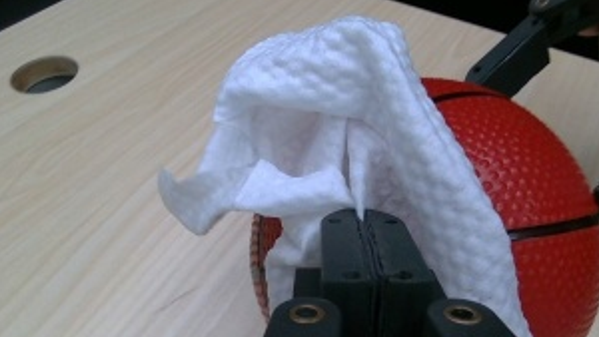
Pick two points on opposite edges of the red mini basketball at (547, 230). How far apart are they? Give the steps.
True size ≈ 7.6 cm
Endpoints: (486, 87), (588, 326)
Size in the image = sqrt((588 - 486)^2 + (326 - 87)^2) = 260 px
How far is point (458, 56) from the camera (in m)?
0.353
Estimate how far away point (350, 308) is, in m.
0.079
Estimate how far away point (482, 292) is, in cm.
9.3
